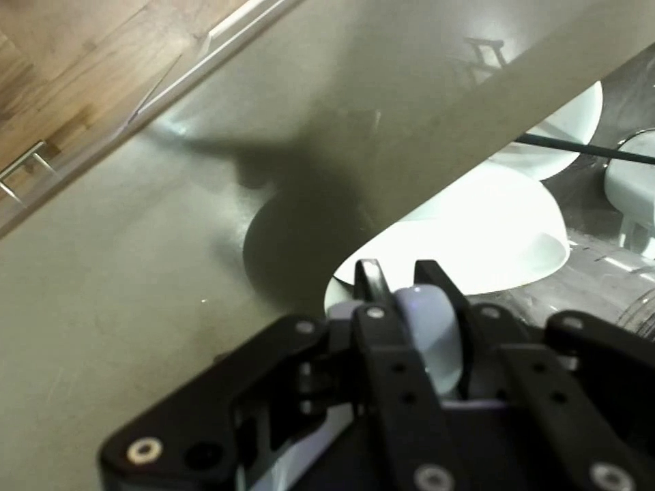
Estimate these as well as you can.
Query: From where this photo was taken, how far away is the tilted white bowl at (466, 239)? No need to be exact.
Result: Roughly 37 cm.
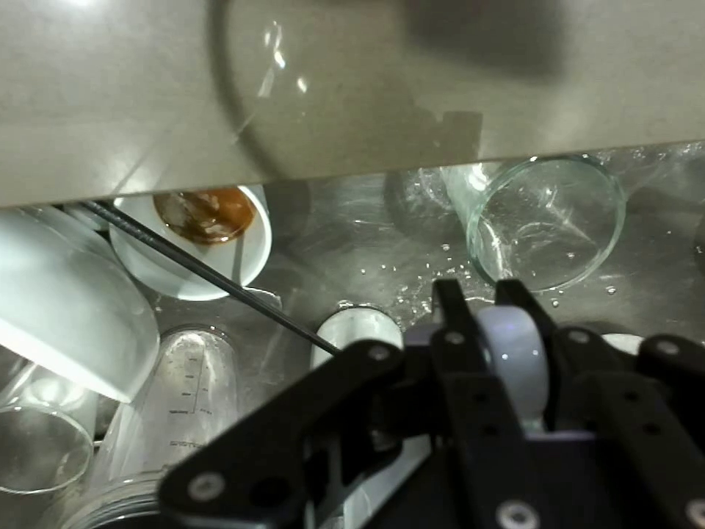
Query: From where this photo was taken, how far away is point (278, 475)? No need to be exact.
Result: Roughly 9 cm.
